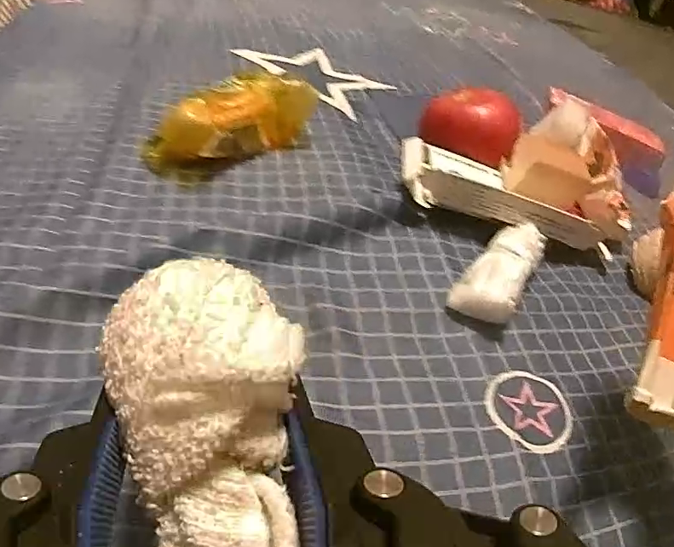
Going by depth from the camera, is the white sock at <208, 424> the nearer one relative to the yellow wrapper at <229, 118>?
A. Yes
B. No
A
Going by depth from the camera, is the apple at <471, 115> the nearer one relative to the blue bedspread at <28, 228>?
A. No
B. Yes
A
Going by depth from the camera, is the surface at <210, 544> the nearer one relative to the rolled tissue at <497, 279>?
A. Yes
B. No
A
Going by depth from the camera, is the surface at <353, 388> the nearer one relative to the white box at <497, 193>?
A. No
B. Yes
B
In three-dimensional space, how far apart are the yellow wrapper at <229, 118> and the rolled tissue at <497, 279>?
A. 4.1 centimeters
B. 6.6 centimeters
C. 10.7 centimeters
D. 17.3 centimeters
D
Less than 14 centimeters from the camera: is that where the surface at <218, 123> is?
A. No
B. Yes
A
